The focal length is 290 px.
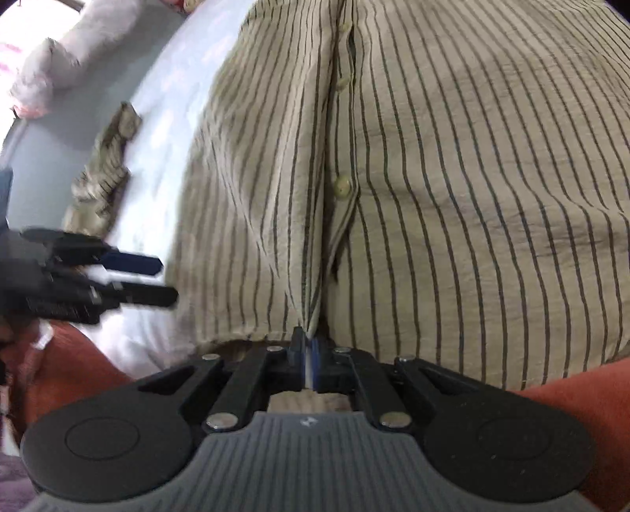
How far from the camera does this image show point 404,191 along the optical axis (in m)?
0.156

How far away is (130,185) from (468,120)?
47.3cm

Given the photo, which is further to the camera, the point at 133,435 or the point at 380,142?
the point at 380,142

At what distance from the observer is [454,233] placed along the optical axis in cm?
13.7

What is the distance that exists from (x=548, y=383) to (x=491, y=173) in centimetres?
10.7

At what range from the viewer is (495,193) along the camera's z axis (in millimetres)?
123

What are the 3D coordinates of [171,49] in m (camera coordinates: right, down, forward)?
(-0.385, -0.606, 0.580)

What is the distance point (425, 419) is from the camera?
63mm

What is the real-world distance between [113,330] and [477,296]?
0.397m

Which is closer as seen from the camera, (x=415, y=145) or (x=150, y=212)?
(x=415, y=145)

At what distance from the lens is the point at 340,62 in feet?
0.664

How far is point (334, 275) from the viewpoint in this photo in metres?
0.170

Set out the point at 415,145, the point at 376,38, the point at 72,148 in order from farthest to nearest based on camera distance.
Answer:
the point at 72,148
the point at 376,38
the point at 415,145

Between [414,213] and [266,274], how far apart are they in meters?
0.100

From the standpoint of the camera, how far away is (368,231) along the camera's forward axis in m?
0.165

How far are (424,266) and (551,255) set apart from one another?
67 mm

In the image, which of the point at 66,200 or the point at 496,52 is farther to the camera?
the point at 66,200

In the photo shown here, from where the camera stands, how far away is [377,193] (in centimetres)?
16.6

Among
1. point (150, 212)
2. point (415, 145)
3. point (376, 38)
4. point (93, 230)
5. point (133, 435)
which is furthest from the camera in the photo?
point (93, 230)

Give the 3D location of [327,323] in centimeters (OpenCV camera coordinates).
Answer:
(0.9, 3.0, 16.6)

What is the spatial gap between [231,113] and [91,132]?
1.452 meters

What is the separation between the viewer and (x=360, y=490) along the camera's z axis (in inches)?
1.50

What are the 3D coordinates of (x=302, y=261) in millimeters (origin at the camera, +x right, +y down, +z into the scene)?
(-4, -5, 152)
